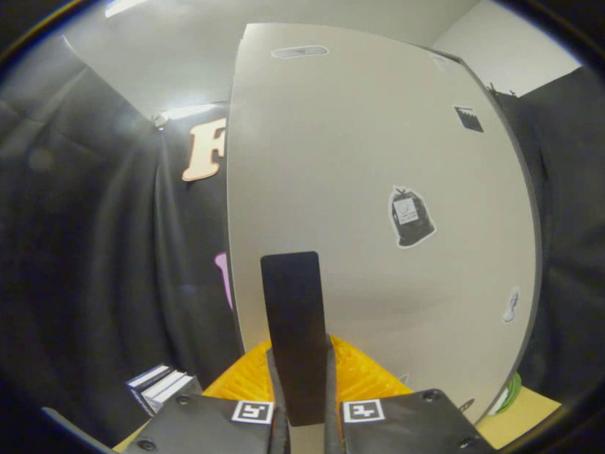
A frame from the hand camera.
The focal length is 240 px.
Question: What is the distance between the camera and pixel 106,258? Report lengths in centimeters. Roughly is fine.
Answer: 53 centimeters

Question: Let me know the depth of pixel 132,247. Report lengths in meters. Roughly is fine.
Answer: 0.67 meters

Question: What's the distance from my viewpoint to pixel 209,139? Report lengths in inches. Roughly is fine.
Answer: 32 inches

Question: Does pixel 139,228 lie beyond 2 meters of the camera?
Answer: Nope

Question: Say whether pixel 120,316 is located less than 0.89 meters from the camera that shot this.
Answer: Yep

